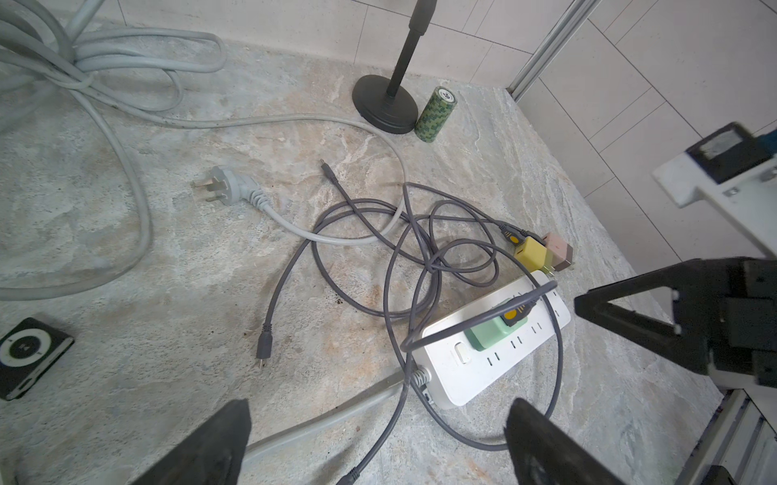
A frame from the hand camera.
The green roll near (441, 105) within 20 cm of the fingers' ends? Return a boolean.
False

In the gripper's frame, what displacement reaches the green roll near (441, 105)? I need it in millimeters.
The fingertips will meet the green roll near (441, 105) after a gripper-frame move of 94 mm to the right, 92 mm up and 386 mm forward.

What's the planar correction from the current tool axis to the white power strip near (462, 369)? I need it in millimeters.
Move 81 mm to the right and 119 mm down.

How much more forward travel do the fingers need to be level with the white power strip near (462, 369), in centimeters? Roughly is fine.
Looks like 12 cm.

